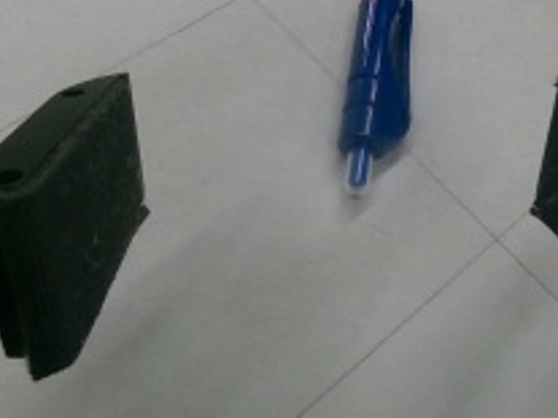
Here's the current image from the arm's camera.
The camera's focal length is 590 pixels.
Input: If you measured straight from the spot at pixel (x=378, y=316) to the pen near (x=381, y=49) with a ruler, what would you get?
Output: My estimate is 63 millimeters.
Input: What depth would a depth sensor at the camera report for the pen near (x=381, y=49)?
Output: Roughly 139 millimeters.
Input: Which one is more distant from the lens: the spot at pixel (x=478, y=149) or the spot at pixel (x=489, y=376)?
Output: The spot at pixel (x=478, y=149), I'd say.
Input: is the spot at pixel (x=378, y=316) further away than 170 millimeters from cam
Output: nope
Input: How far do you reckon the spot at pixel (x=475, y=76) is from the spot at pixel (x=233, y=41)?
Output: About 64 millimeters apart.
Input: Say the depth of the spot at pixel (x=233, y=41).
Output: That's 152 millimeters.
